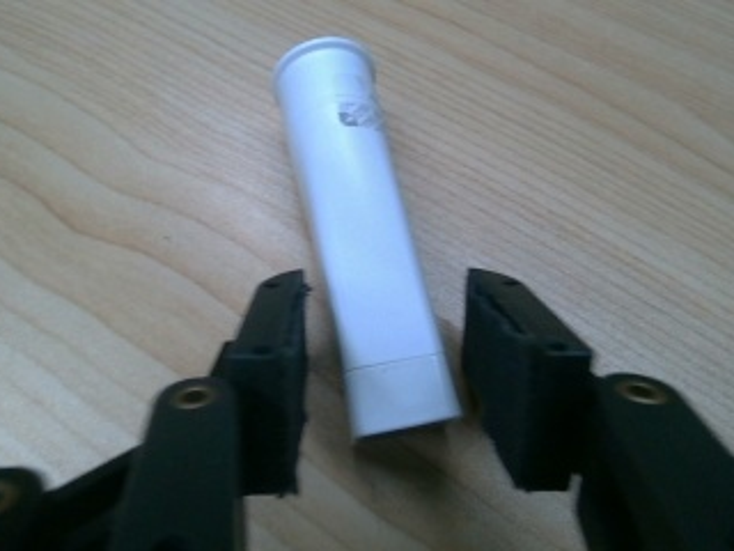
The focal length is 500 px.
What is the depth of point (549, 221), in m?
0.125
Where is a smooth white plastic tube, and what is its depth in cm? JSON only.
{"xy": [395, 370], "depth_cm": 8.9}
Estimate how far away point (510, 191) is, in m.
0.129
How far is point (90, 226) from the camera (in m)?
0.126
